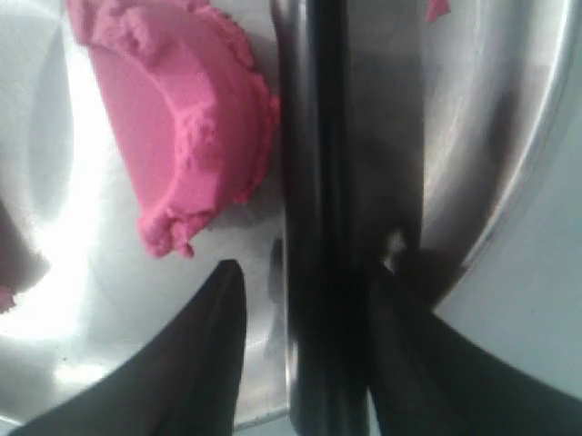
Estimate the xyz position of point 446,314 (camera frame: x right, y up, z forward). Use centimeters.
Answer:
(4.9, -3.7, 14.1)

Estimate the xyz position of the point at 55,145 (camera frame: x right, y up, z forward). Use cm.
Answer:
(-7.3, 1.6, 14.0)

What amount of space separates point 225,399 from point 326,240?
41 millimetres

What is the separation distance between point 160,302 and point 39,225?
1.82 inches

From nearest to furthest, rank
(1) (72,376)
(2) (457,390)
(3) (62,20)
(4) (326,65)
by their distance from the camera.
(2) (457,390) → (4) (326,65) → (3) (62,20) → (1) (72,376)

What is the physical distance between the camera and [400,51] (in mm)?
121

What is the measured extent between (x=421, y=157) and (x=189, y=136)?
2.50 inches

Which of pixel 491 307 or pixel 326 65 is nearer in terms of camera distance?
pixel 326 65

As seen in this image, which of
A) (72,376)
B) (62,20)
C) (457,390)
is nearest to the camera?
(457,390)

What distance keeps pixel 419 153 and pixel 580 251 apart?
5.7 centimetres

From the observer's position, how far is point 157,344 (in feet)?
0.263

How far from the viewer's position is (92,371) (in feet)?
0.497

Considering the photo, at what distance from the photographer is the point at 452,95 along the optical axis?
121 millimetres

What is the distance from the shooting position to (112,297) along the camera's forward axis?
147 millimetres

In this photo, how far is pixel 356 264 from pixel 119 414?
0.226 ft

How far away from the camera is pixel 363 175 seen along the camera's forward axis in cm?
12.6

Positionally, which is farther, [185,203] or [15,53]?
[15,53]

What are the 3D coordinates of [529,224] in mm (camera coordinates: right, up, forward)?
(71, -8, 133)

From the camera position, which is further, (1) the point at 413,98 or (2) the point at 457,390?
(1) the point at 413,98

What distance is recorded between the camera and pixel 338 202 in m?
0.106

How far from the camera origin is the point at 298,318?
109mm

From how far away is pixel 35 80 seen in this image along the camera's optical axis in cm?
13.7
